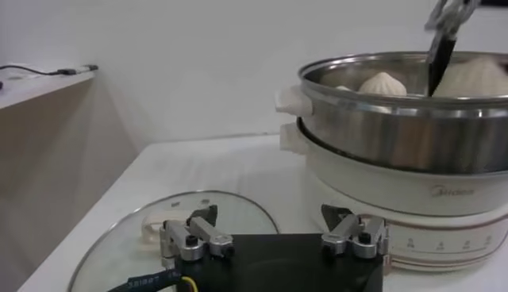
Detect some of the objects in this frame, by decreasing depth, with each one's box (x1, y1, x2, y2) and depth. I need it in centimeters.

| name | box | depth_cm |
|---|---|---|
| white shelf | [0, 72, 94, 109] | 47.2 |
| white steamed bun | [359, 72, 407, 96] | 40.7 |
| glass pot lid | [67, 190, 279, 292] | 38.0 |
| white electric cooker | [281, 124, 508, 271] | 27.2 |
| white steamed bun | [433, 56, 508, 97] | 24.7 |
| stainless steel steamer pot | [299, 52, 508, 175] | 23.4 |

